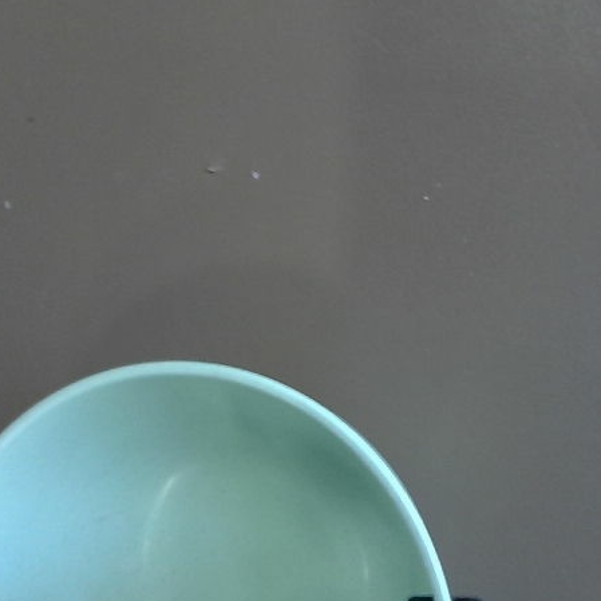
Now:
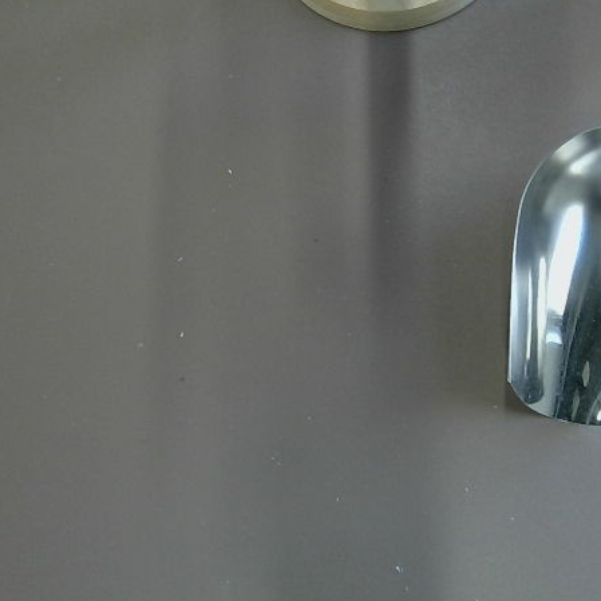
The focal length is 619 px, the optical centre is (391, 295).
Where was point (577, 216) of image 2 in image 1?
out of view
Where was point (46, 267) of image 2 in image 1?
out of view
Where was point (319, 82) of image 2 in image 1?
out of view
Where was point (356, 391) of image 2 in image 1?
out of view
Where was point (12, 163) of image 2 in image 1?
out of view
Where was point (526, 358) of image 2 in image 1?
out of view
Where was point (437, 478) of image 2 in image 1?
out of view
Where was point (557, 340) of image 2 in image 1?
out of view
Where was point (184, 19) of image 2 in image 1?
out of view
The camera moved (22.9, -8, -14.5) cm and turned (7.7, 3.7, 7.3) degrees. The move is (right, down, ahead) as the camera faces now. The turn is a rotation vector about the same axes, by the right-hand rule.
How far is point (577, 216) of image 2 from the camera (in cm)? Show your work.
Match in image 1: out of view, so can't triangulate
Depth by eye ≈ 30.9 cm
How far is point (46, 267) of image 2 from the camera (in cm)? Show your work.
Match in image 1: out of view, so can't triangulate
Depth by eye ≈ 35.4 cm
